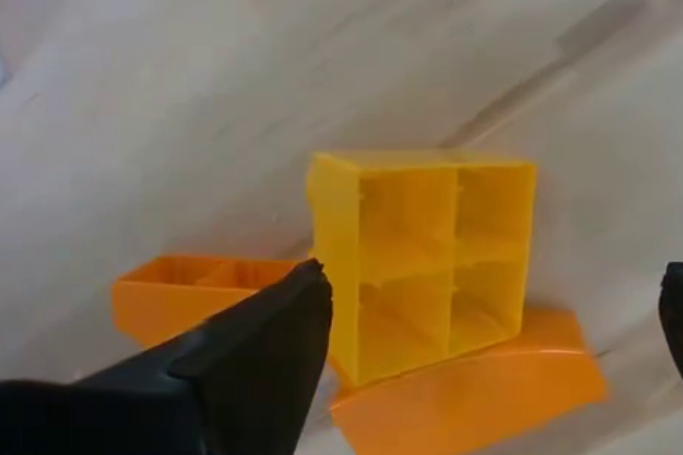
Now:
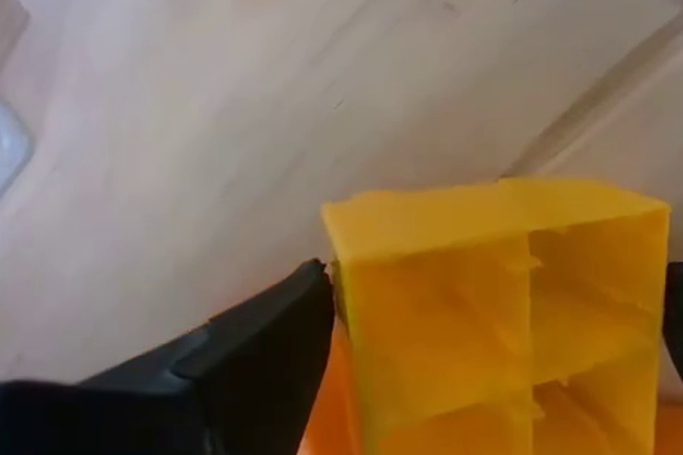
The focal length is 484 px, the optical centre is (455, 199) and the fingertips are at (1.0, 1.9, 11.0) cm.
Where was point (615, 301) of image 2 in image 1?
[499, 225]
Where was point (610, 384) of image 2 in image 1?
[499, 280]
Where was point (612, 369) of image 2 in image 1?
[500, 268]
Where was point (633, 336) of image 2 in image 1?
[512, 247]
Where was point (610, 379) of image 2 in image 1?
[499, 277]
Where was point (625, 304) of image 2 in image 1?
[506, 226]
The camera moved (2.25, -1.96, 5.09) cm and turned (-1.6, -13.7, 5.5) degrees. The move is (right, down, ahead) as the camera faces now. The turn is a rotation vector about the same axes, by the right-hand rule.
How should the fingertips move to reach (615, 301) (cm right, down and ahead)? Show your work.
Same point in image 1: (499, 225)
Lens distortion: small
Corrected for the turn = (499, 225) rotated by (1.6, 13.7, -5.5) degrees = (622, 202)
Shift in y = 202 - 301 = -99 px
Pixels from centre = 202 - 199 = 3 px
Depth = (focal length * move down - pixels from centre * move ahead) / shift = (484 * (-1.96) - 3 * 5.09) / (-99) = (-948.64 - 15.27) / (-99) = -963.91 / (-99) = 9.7 cm
Right of the camera = (x - centre x) * depth / focal length = (615 - 455) * 9.7 / 484 = 3.2 cm
Down from the camera = (y - centre y) * depth / focal length = (301 - 199) * 9.7 / 484 = 2.0 cm
Offset = (right, down, depth) - fingertips = (3.2, 2.0, 9.7) - (1.0, 1.9, 11.0) = (2.2, 0.1, -1.3) cm
Would closing now pinch that exact spot? maybe
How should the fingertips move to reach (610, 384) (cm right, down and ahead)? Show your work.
Same point in image 1: (499, 280)
Lens distortion: small
Corrected for the turn = (499, 280) rotated by (1.6, 13.7, -5.5) degrees = (628, 260)
Shift in y = 260 - 384 = -124 px
Pixels from centre = 260 - 199 = 61 px
Depth = (focal length * move down - pixels from centre * move ahead) / shift = (484 * (-1.96) - 61 * 5.09) / (-124) = (-948.64 - 310.49) / (-124) = -1259.13 / (-124) = 10.2 cm
Right of the camera = (x - centre x) * depth / focal length = (610 - 455) * 10.2 / 484 = 3.3 cm
Down from the camera = (y - centre y) * depth / focal length = (384 - 199) * 10.2 / 484 = 3.9 cm
Offset = (right, down, depth) - fingertips = (3.3, 3.9, 10.2) - (1.0, 1.9, 11.0) = (2.3, 2.0, -0.8) cm
Would closing now pinch that exact spot? maybe
